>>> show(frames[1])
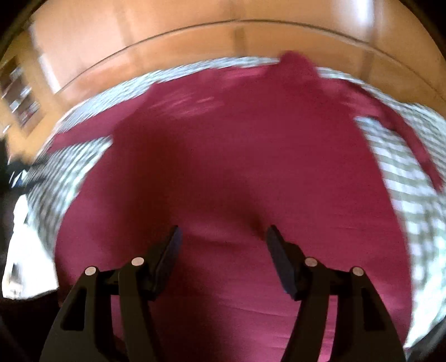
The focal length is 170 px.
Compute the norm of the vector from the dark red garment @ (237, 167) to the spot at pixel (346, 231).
Looks like 4.4 inches.
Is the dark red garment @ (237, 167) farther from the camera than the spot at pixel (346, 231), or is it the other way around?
The dark red garment @ (237, 167) lies farther out.
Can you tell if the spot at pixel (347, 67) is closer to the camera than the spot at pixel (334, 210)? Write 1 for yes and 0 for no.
0
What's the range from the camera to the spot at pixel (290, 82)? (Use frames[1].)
Estimated at 9.0 inches.
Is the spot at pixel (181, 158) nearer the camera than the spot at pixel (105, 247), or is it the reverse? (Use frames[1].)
Pretty sure it's the spot at pixel (105, 247).
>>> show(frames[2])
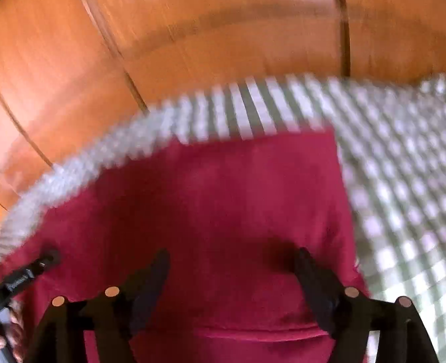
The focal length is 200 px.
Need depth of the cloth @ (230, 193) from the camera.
5.7 inches, roughly.
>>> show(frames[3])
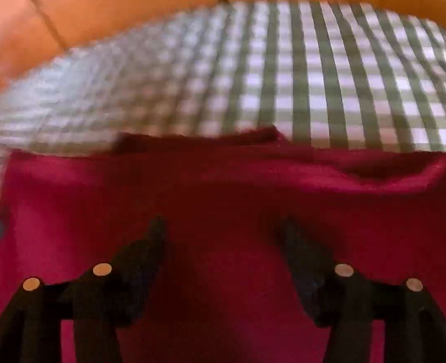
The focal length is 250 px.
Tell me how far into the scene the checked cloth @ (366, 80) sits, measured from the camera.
7.1 inches, roughly.
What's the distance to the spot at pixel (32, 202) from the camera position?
The spot at pixel (32, 202) sits about 6.7 inches away.
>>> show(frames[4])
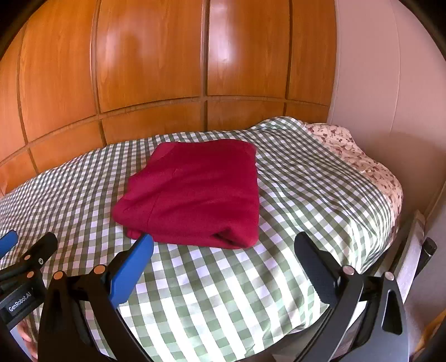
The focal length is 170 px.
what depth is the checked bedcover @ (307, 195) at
13.1 inches or so.
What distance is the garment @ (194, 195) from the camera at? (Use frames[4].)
9.3 inches, roughly.
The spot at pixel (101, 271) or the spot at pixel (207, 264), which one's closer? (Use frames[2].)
Should be the spot at pixel (207, 264).
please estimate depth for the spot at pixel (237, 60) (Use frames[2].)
11.6 inches from the camera.
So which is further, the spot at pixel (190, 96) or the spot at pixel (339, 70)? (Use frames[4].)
It's the spot at pixel (339, 70).
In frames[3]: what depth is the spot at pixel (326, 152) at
Looks like 5.3 inches.
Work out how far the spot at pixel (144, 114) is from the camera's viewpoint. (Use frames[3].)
The camera is 8.6 inches from the spot at pixel (144, 114).
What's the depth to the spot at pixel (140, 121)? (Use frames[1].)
9.3 inches from the camera.
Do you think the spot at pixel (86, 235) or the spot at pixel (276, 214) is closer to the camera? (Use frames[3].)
The spot at pixel (276, 214), I think.
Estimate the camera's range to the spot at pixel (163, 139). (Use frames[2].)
Maybe 10.1 inches.
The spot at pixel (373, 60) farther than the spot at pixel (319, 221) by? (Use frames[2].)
5.5 inches behind.
